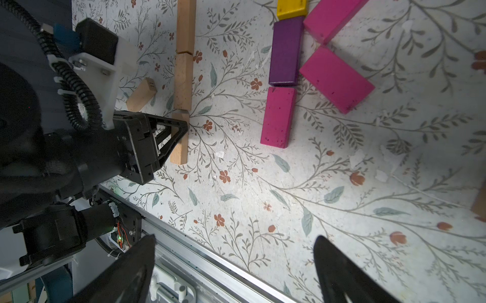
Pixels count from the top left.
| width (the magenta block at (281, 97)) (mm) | 29 |
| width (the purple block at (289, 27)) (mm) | 29 |
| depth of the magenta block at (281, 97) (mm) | 182 |
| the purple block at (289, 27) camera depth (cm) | 17.3 |
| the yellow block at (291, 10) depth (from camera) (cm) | 17.2 |
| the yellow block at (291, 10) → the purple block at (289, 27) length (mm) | 15 |
